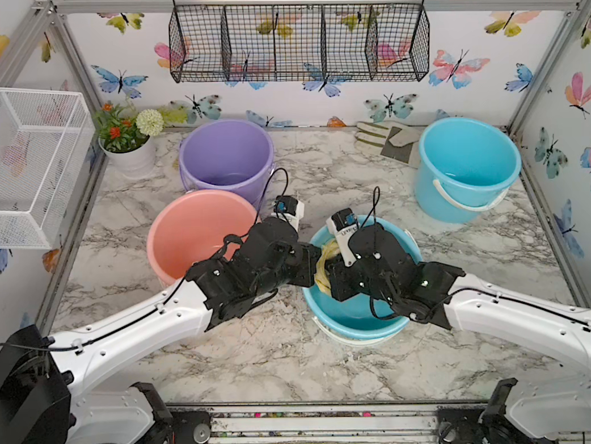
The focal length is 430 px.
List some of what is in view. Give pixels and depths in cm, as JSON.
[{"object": "potted flower plant", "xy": [125, 138], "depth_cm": 102.0}]
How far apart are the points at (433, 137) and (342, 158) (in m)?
0.27
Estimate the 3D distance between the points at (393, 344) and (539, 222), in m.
0.51
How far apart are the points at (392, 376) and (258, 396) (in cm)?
25.9
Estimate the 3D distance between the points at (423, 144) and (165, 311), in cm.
66.8
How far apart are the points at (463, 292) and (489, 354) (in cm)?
40.0
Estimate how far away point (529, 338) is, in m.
0.50
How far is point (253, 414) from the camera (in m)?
0.78
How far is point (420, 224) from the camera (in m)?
1.04
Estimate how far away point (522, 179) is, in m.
1.15
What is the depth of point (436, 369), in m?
0.83
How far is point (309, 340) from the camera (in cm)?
86.4
